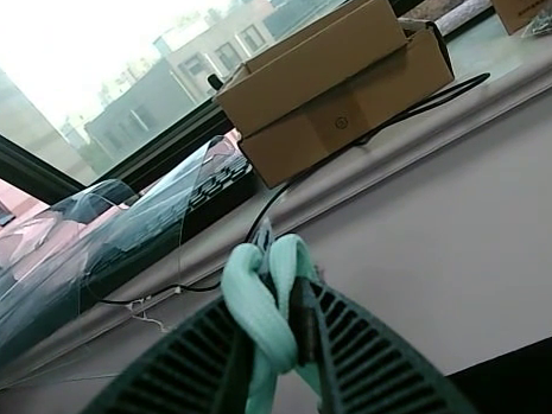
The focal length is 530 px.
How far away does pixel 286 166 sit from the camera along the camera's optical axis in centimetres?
48.1

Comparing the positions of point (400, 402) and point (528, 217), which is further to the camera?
point (528, 217)

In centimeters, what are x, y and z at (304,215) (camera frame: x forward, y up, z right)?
(49.3, -0.8, 2.6)

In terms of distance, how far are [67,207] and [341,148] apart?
1.440 feet

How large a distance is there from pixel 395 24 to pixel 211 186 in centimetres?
24.9

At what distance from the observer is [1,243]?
79.8 cm

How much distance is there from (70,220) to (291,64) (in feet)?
1.34

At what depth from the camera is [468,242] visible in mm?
487

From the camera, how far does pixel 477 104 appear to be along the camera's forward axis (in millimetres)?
426

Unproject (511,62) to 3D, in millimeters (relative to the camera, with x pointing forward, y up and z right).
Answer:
(430, 120, 195)

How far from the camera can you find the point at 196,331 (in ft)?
0.36

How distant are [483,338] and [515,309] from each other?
1.89 inches

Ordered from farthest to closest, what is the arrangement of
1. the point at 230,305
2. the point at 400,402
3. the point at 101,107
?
the point at 101,107 → the point at 230,305 → the point at 400,402

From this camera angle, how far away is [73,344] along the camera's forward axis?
23.64 inches

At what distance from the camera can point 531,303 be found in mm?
499

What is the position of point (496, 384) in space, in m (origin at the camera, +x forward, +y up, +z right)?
(0.511, -0.175, 0.216)

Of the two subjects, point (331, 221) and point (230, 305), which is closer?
point (230, 305)

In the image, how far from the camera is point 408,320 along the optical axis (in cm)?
54.3

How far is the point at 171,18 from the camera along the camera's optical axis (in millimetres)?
887

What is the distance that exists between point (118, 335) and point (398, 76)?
1.335 ft

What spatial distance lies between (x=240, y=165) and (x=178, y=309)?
162 millimetres

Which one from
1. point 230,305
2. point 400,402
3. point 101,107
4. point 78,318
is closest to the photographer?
point 400,402
